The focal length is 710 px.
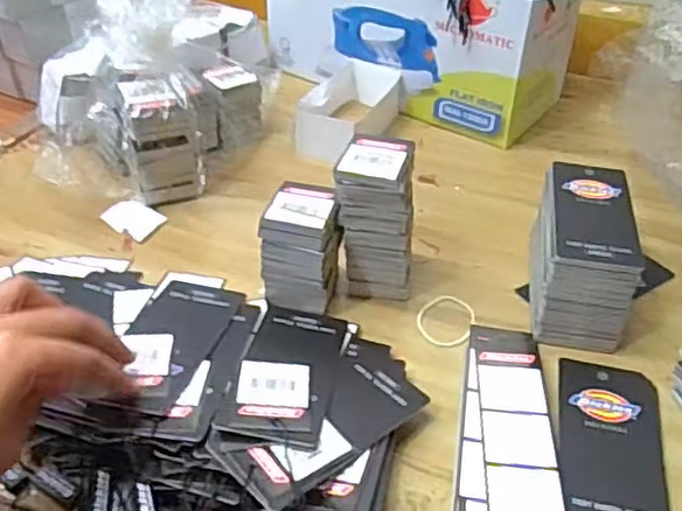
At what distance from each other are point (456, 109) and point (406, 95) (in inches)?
1.94

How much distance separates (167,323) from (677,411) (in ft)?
0.94

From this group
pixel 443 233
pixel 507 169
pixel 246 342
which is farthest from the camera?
pixel 507 169

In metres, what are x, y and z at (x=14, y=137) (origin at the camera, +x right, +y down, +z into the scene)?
(-0.279, -0.102, 0.616)

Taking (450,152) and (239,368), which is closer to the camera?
(239,368)

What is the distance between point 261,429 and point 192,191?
25.2cm

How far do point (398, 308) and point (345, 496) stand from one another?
15.2 cm

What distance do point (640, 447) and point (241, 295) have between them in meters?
0.24

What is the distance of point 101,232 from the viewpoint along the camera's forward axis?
506 mm

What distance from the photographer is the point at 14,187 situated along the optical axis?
0.55 meters

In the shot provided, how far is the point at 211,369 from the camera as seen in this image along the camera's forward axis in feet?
1.21

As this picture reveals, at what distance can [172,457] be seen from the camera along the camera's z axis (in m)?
0.33

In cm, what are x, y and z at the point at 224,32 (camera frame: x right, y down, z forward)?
(-10.7, -20.6, 64.6)

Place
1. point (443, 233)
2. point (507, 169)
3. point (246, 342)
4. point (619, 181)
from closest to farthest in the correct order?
point (246, 342)
point (619, 181)
point (443, 233)
point (507, 169)

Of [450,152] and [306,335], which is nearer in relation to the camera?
[306,335]

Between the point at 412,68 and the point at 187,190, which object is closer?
the point at 187,190

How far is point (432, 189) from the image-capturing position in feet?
1.83

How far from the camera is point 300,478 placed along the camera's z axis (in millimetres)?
318

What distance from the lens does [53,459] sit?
1.161ft

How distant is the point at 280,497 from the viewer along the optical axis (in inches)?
12.28

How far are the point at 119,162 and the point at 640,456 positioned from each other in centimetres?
41.8

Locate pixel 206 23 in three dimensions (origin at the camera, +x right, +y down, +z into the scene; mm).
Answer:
(-121, -209, 633)

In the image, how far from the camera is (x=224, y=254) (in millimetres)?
487
